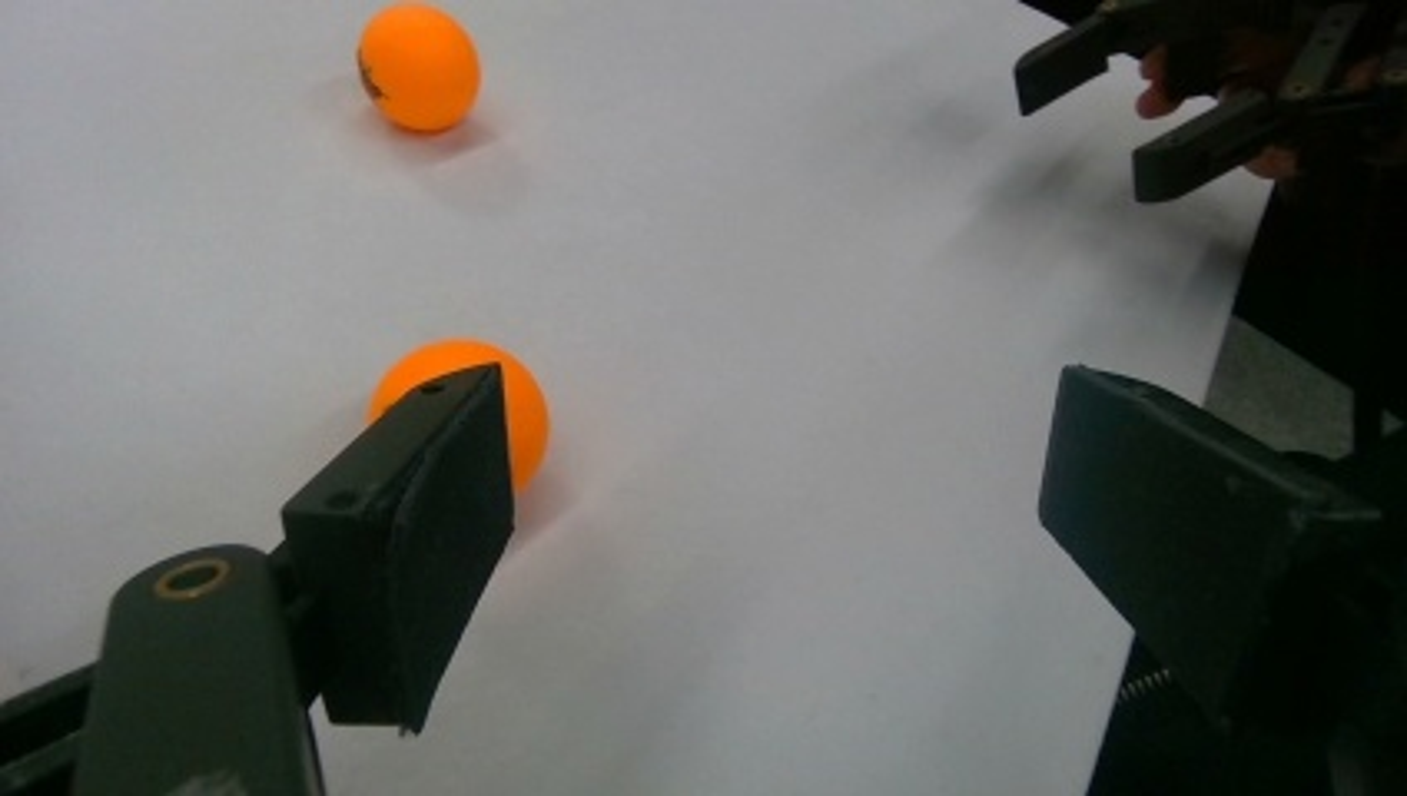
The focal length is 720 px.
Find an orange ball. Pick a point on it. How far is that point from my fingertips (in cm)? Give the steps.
Where the fingertips would meet: pixel (768, 411), depth ≈ 11.2 cm
Orange ball: pixel (416, 58), depth ≈ 23.6 cm
Ahead = object depth - fingertip depth = 23.6 - 11.2 = 12.4 cm
Right of the fingertips ≈ -10.5 cm
Down from the fingertips ≈ -11.4 cm
Total distance = sqrt(ahead^2 + right^2 + down^2) = sqrt(12.4^2 + (-10.5)^2 + (-11.4)^2) = 19.8 cm
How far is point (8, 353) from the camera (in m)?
0.174
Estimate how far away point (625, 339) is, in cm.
22.1
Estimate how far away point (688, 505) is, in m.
0.191
